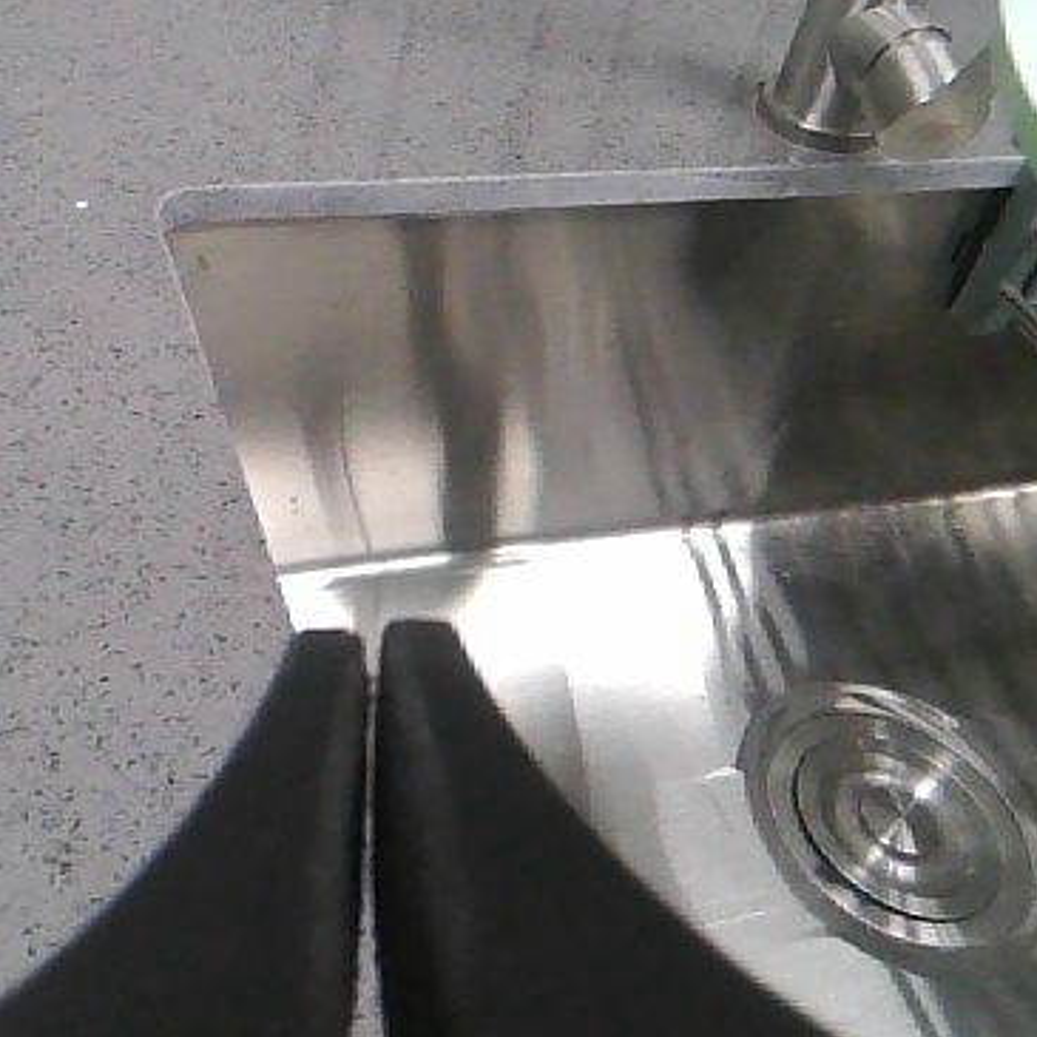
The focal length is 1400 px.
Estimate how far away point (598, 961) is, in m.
0.070
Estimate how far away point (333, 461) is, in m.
0.597
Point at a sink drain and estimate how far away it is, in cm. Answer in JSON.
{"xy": [896, 831], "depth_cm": 58.5}
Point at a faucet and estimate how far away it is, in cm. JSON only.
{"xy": [870, 78], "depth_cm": 55.6}
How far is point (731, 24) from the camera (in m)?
0.681
